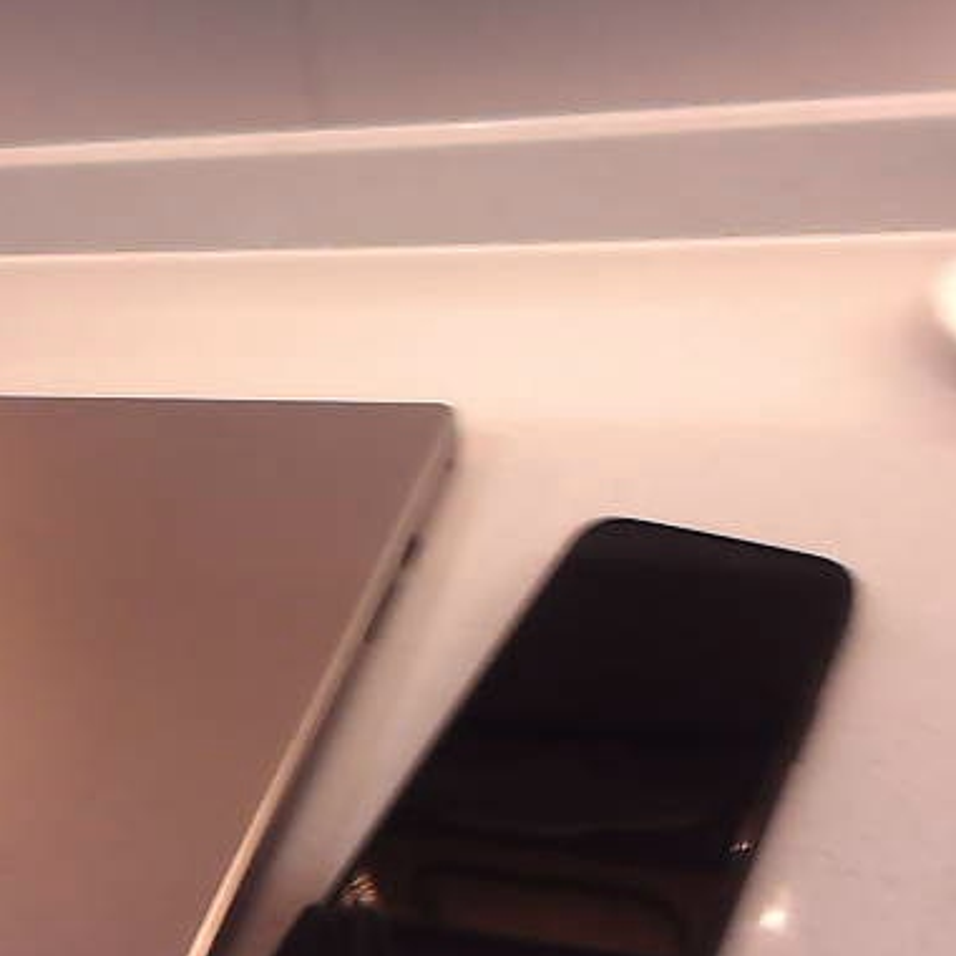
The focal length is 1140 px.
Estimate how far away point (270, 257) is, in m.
0.56
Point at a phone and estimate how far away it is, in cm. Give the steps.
Pixel: (552, 871)
Opposite edges: (433, 746), (746, 871)
Size in pixels = sqrt((746 - 433)^2 + (871 - 746)^2) = 337 px
True size ≈ 7.8 cm
Distance from the camera = focal length * true size / size in pixels = 1140 * 7.8 / 337 = 26.4 cm
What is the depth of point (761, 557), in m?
0.31
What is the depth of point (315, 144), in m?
0.52
